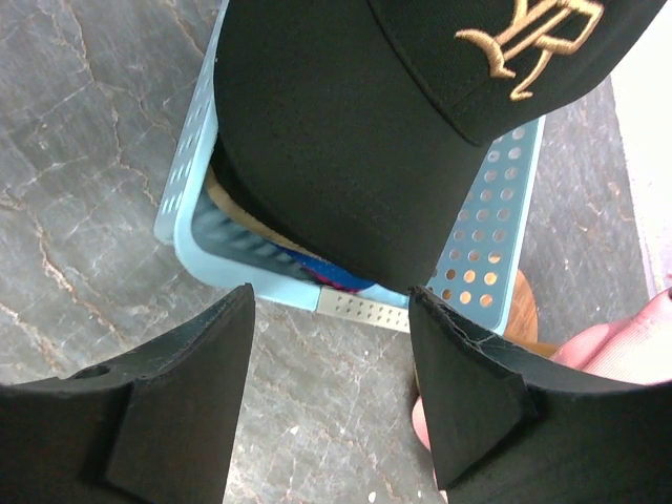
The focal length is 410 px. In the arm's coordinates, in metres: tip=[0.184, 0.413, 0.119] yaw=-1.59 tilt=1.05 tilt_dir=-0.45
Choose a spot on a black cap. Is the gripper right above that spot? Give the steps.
Black cap: at (362, 109)
Where the gripper would land: (297, 295)
Gap right in the picture ≈ 0.016 m
Gap up in the picture ≈ 0.073 m
Picture right, in the arm's axes = (cos(yaw), sin(yaw)) = (cos(-1.59), sin(-1.59)) = (-0.019, -1.000)
Picture up, in the arm's axes = (-sin(yaw), cos(yaw)) = (1.000, -0.019)
Move = gap right × picture right + gap up × picture up = 0.016 × (-0.019, -1.000) + 0.073 × (1.000, -0.019) = (0.073, -0.017) m
Target = tip + move = (0.184, 0.413) + (0.073, -0.017) = (0.257, 0.396) m
Distance to move = √(0.073² + (-0.017)²) = 0.075 m
Lined up (within 0.02 m)? 0.075 ≥ 0.02, so no
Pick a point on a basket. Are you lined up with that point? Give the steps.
Basket: at (481, 275)
Where the gripper would land: (297, 295)
Gap right in the picture ≈ 0.155 m
Gap up in the picture ≈ 0.004 m
Picture right, in the arm's axes = (cos(yaw), sin(yaw)) = (cos(-1.59), sin(-1.59)) = (-0.019, -1.000)
Picture up, in the arm's axes = (-sin(yaw), cos(yaw)) = (1.000, -0.019)
Move = gap right × picture right + gap up × picture up = 0.155 × (-0.019, -1.000) + 0.004 × (1.000, -0.019) = (0.001, -0.155) m
Target = tip + move = (0.184, 0.413) + (0.001, -0.155) = (0.185, 0.258) m
Distance to move = √(0.001² + (-0.155)²) = 0.155 m
Lined up (within 0.02 m)? 0.155 ≥ 0.02, so no
